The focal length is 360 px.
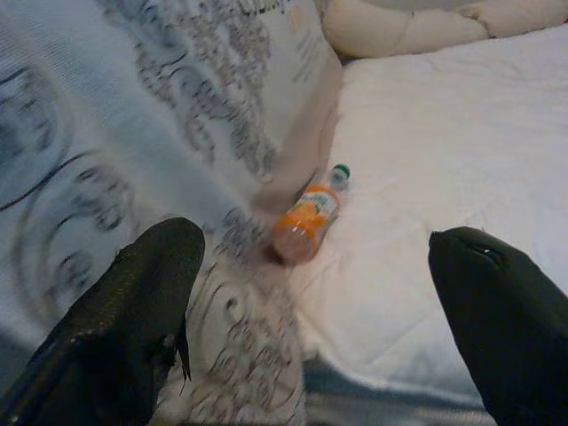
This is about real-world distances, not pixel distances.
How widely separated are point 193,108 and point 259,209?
15.2 centimetres

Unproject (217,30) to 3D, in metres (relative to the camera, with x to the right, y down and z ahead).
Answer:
(-0.074, -0.206, 0.400)

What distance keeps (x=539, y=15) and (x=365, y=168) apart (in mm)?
971

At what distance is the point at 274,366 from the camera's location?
0.939 ft

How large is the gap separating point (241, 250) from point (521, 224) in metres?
0.326

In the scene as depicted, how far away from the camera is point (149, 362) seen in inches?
2.73

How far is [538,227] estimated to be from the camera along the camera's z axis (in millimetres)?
410

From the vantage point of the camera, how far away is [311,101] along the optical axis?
776 millimetres

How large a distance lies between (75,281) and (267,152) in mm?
338

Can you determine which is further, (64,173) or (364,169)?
(364,169)

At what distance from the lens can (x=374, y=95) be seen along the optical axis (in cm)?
89.1

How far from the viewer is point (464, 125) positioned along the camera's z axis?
0.666m

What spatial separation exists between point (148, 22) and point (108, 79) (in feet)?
0.260

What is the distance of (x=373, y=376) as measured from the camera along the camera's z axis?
13.28 inches

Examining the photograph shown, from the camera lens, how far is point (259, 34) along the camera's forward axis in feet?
1.739

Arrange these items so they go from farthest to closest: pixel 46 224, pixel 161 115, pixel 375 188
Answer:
pixel 375 188 > pixel 161 115 > pixel 46 224

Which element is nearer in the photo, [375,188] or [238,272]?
[238,272]

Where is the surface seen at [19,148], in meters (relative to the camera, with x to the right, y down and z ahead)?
(-0.127, -0.033, 0.174)

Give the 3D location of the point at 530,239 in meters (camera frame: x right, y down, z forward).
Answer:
(0.271, 0.025, 0.398)

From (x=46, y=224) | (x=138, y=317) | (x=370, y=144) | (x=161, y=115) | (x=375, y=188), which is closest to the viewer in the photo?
(x=138, y=317)

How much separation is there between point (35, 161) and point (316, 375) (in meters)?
0.304

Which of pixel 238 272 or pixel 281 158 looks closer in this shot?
pixel 238 272

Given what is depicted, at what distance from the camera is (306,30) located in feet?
2.804
